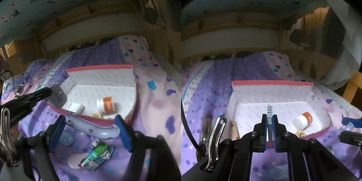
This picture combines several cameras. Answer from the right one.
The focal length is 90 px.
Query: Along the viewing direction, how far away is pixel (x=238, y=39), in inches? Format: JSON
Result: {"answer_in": 41}
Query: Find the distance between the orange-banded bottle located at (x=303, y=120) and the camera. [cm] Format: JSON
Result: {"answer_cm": 20}
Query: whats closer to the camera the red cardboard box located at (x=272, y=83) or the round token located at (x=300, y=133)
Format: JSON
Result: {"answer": "round token"}
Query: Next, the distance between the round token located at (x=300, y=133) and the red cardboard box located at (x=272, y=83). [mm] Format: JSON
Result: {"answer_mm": 171}
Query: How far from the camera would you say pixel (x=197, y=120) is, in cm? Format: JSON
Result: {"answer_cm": 16}
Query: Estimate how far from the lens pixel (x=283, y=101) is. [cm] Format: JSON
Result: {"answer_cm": 32}
